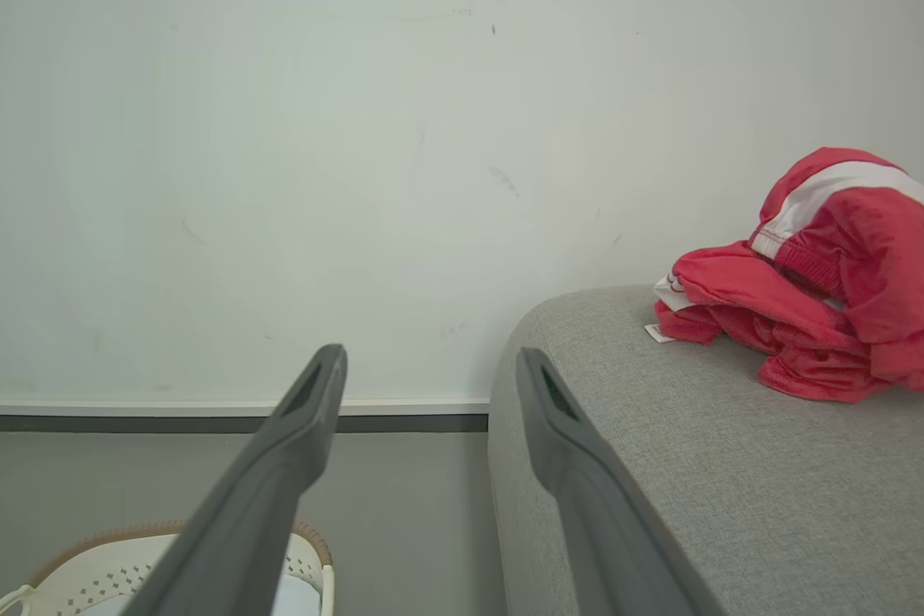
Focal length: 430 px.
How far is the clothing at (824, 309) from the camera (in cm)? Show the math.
Physical size ≈ 17.1 cm
Edges: (788, 395), (887, 160)
Apparent size = √((887 - 788)² + (395 - 160)²) = 255 px
Depth = focal length · physical size / apparent size = 430 · 17.1 / 255 = 28.8 cm
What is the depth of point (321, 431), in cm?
8.8
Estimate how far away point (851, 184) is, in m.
0.265
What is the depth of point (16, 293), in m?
0.646
